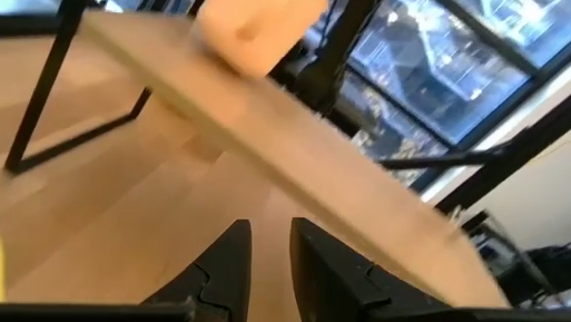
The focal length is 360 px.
How far laterally do the gripper fingers have to travel to be aligned with the shelf board located at 320,179 (inches)? Just the number. Use signs: + is left. Answer: -2.0
if the hand moves 4 inches straight ahead, does it still fall short of the shelf board located at 320,179
True or false? Answer: True
